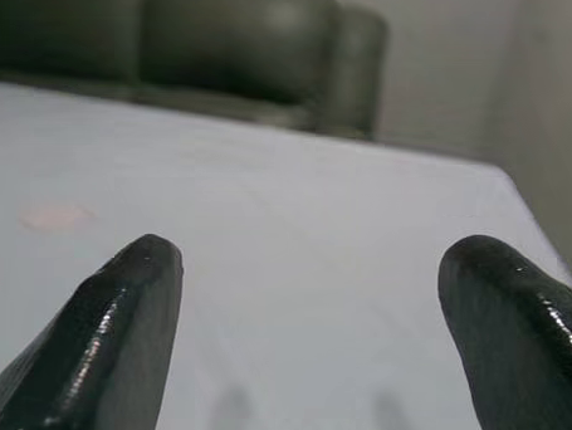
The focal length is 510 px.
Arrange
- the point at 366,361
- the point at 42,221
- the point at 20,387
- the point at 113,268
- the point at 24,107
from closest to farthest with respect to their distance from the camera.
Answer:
the point at 20,387, the point at 113,268, the point at 366,361, the point at 42,221, the point at 24,107

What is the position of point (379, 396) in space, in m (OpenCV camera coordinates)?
(0.041, 0.080, 0.225)

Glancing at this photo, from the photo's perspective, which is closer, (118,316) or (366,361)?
(118,316)

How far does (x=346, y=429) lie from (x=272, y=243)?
17.0cm

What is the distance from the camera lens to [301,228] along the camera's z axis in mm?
388

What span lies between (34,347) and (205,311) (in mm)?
208

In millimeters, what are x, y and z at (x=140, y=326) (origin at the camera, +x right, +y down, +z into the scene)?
(-20, 16, 70)

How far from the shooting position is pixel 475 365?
0.291ft

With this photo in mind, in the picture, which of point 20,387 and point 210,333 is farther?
point 210,333

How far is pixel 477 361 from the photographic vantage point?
8.8 cm

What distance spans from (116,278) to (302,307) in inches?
8.51

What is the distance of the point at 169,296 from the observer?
0.091 metres

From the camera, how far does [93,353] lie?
2.40 inches

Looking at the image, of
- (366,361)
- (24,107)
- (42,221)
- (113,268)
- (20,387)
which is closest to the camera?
(20,387)

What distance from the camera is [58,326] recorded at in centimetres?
6.5

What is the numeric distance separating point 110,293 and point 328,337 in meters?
0.203

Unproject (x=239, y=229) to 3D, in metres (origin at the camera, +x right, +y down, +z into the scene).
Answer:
(-0.034, 0.011, 0.370)

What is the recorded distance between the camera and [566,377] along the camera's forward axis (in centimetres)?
6.3

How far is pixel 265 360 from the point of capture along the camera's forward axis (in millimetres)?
237

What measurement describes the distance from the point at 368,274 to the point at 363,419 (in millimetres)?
132

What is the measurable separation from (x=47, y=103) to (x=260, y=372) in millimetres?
820

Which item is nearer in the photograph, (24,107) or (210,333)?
(210,333)

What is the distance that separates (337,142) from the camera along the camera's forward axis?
0.796m
